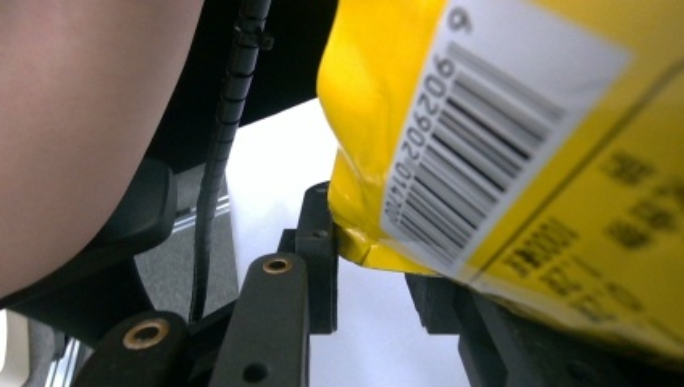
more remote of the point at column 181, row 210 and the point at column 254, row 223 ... the point at column 181, row 210
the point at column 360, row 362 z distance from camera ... 197 millimeters
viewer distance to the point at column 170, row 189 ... 245 millimeters
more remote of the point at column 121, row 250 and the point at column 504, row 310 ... the point at column 121, row 250
